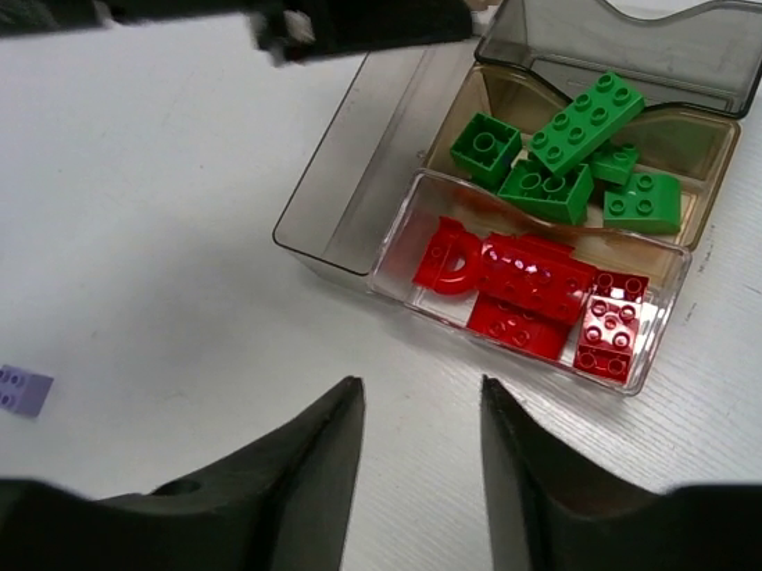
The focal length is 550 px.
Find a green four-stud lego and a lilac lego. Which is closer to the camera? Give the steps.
Green four-stud lego: at (486, 149), depth ≈ 32.7 cm
Lilac lego: at (22, 388), depth ≈ 40.7 cm
Compare the depths: 32.7 < 40.7
Closer: green four-stud lego
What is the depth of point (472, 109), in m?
0.35
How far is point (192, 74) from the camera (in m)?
0.48
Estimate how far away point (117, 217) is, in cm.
45.6
